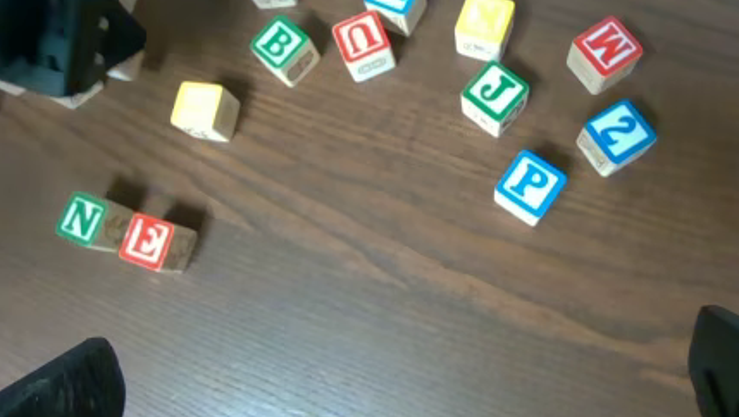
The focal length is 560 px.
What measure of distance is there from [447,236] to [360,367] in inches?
3.71

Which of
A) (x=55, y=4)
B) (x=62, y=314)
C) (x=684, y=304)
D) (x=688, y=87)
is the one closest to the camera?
(x=55, y=4)

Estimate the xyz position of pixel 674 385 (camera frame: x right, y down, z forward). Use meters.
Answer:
(0.168, 0.097, 0.308)

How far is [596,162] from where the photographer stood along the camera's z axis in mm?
328

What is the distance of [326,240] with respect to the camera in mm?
361

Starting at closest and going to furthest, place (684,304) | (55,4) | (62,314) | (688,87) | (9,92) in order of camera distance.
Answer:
(55,4)
(684,304)
(688,87)
(62,314)
(9,92)

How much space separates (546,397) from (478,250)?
3.56 inches

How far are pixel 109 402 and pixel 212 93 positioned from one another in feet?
0.960

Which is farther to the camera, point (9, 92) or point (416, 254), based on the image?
point (9, 92)

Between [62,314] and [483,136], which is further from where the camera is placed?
[62,314]

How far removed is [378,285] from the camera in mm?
350

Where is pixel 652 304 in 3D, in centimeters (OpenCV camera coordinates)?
(16.2, 5.5, 31.7)

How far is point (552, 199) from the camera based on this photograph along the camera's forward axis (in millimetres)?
308

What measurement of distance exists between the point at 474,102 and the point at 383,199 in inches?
3.31

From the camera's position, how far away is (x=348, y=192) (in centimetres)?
36.4

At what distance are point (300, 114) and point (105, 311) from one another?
184 millimetres

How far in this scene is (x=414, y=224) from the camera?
1.155 ft

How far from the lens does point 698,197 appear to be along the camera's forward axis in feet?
1.056

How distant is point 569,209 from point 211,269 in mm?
231

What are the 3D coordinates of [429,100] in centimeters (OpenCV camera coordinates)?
(4.0, -7.1, 36.5)

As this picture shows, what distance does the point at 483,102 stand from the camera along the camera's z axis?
327 mm

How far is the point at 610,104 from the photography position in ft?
1.119

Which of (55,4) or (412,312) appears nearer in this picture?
(55,4)
